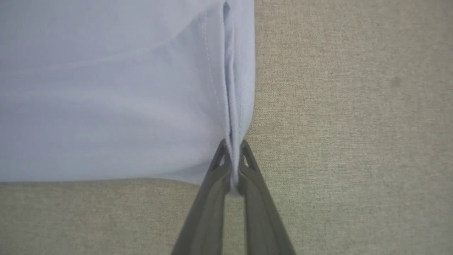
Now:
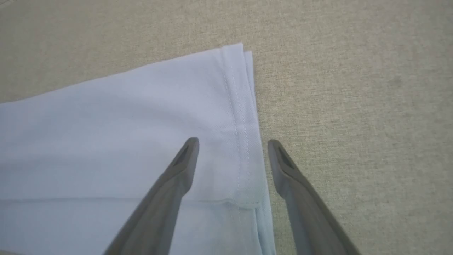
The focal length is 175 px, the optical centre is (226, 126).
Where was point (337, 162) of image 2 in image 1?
[339, 207]
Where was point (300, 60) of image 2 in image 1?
[316, 96]
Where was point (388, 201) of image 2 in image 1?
[376, 243]
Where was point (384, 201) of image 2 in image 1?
[373, 244]
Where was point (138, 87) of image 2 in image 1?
[130, 104]
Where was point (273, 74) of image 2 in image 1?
[287, 109]
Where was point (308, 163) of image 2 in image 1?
[313, 206]
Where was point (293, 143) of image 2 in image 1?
[301, 185]
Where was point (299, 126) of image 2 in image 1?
[308, 168]
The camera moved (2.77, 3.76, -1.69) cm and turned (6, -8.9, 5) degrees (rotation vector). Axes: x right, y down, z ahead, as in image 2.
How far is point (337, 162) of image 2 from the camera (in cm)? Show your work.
Same point in image 1: (339, 207)
Lens distortion: small
Without the rotation = (339, 207) rotated by (-6, 8.9, -5) degrees = (400, 230)
Parallax in y = 230 - 162 = 68 px
Pixels from centre = 230 - 126 = 104 px
Depth = (focal length × move down - pixels from centre × move ahead) / parallax = (175 × 3.76 - 104 × (-1.69)) / 68 = (658 - (-175.76)) / 68 = 833.76 / 68 = 12.3 cm
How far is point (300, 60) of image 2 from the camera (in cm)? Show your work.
Same point in image 1: (316, 96)
Lens distortion: small
Without the rotation = (316, 96) rotated by (-6, 8.9, -5) degrees = (349, 103)
Parallax in x = 349 - 300 = 49 px
Pixels from centre = 349 - 226 = 123 px
Depth = (focal length × move right - pixels from centre × move ahead) / parallax = (175 × 2.77 - 123 × (-1.69)) / 49 = (484.75 - (-207.87)) / 49 = 692.62 / 49 = 14.1 cm
